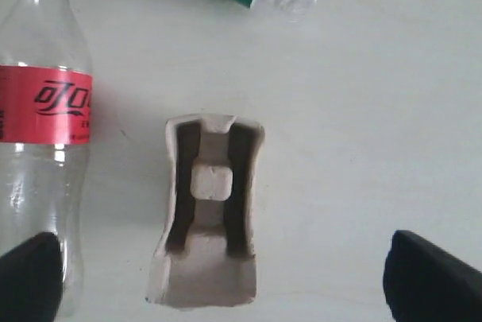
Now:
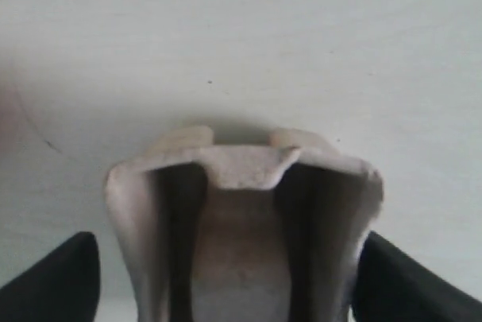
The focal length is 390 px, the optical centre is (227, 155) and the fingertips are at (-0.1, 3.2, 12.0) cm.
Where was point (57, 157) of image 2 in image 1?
[126, 140]
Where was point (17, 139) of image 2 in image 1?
[109, 130]
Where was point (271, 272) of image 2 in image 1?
[224, 169]
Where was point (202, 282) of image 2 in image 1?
[197, 170]
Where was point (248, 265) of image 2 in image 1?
[216, 166]
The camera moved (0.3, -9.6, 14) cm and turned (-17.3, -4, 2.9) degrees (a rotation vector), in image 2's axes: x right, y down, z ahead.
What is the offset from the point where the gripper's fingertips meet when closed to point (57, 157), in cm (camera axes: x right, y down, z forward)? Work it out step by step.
Match in image 1: (126, 140)
Lens distortion: small
Corrected for the turn = (126, 140) rotated by (17.3, 4, -2.9) degrees = (146, 23)
Disparity in y = 23 - 157 = -134 px
Pixels from centre = 23 - 155 = -132 px
Depth = (focal length · move down - pixels from centre · move ahead) / disparity = (390 · (-9.6) - (-132) · 14) / (-134) = (-3744 - (-1848)) / (-134) = -1896 / (-134) = 14.1 cm
Right of the camera = (x - centre x) · depth / focal length = (57 - 227) · 14.1 / 390 = -6.1 cm
Down from the camera = (y - centre y) · depth / focal length = (157 - 155) · 14.1 / 390 = 0.1 cm
Offset = (right, down, depth) - fingertips = (-6.1, 0.1, 14.1) - (-0.1, 3.2, 12.0) = (-6.0, -3.1, 2.1) cm
Between the fingers? no
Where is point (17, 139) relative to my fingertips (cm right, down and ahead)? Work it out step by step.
Match in image 1: (109, 130)
Lens distortion: small
Corrected for the turn = (109, 130) rotated by (17.3, 4, -2.9) degrees = (127, 13)
Disparity in y = 13 - 139 = -126 px
Pixels from centre = 13 - 155 = -142 px
Depth = (focal length · move down - pixels from centre · move ahead) / disparity = (390 · (-9.6) - (-142) · 14) / (-126) = (-3744 - (-1988)) / (-126) = -1756 / (-126) = 13.9 cm
Right of the camera = (x - centre x) · depth / focal length = (17 - 227) · 13.9 / 390 = -7.5 cm
Down from the camera = (y - centre y) · depth / focal length = (139 - 155) · 13.9 / 390 = -0.6 cm
Offset = (right, down, depth) - fingertips = (-7.5, -0.6, 13.9) - (-0.1, 3.2, 12.0) = (-7.4, -3.8, 1.9) cm
Between the fingers? no
